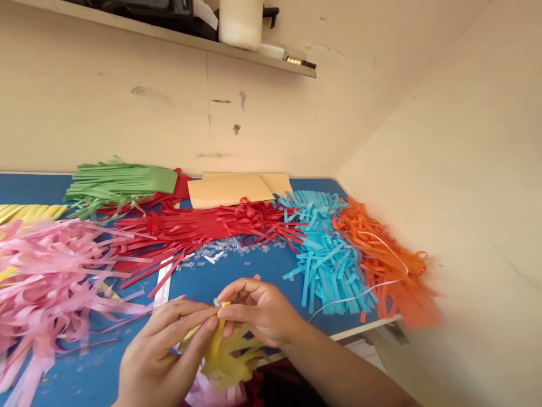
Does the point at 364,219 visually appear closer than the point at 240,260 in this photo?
No

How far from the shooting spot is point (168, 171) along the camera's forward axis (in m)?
0.55

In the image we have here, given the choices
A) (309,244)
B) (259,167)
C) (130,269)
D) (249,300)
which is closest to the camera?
(249,300)

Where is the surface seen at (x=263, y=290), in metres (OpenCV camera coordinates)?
(-0.010, 0.159, 0.247)

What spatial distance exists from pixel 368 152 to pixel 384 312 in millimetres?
585

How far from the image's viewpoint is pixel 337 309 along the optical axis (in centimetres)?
37.1

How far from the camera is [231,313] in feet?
0.68

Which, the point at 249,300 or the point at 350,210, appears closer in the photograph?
the point at 249,300

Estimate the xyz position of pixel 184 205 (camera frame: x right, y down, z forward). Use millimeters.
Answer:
(-236, 7, 496)

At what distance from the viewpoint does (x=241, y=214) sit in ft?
1.58

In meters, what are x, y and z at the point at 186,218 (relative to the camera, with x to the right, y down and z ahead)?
(-0.215, 0.050, 0.460)

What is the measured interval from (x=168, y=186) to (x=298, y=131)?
42.8cm

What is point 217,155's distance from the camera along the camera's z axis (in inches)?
21.49

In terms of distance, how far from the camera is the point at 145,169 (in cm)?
51.0

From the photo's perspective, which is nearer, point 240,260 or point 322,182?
point 240,260

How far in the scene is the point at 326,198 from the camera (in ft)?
2.05

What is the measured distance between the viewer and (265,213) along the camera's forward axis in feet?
1.72

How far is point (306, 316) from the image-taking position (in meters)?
0.35

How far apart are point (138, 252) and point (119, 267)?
1.76 inches

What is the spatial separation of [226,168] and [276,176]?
0.18 meters

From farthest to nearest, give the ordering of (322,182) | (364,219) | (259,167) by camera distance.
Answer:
(322,182) > (259,167) > (364,219)

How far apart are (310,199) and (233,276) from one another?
1.279ft

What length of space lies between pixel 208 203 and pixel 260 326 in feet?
1.28
